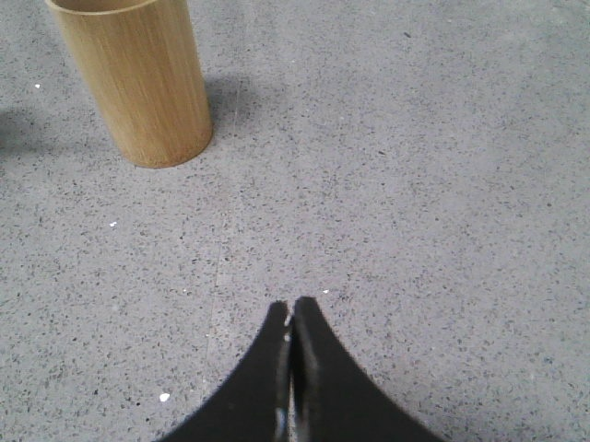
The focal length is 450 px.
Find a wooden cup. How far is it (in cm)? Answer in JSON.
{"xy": [132, 48], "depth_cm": 27.7}
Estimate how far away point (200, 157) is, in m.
0.366
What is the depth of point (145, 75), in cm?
29.3
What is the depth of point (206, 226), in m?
0.325
